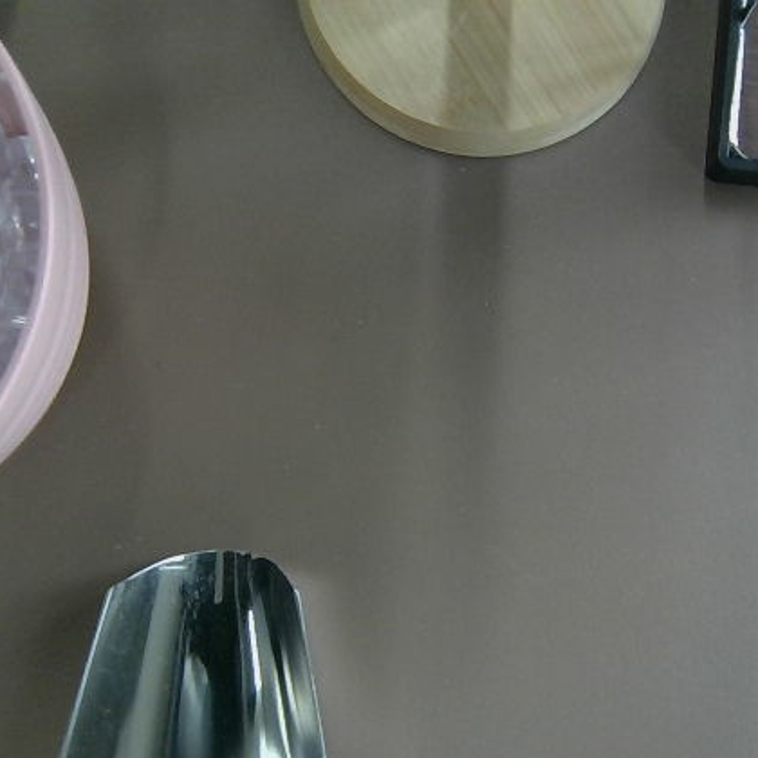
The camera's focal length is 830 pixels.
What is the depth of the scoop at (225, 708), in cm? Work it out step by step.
Actual span ≈ 8.4 cm
Opposite edges: (74, 708), (316, 708)
Apparent span = 316 − 74 = 242 px
Depth = focal length × actual span / apparent span = 830 × 8.4 / 242 = 28.8 cm
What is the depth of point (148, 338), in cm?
32.8
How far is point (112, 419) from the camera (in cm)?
32.5
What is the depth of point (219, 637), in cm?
30.6
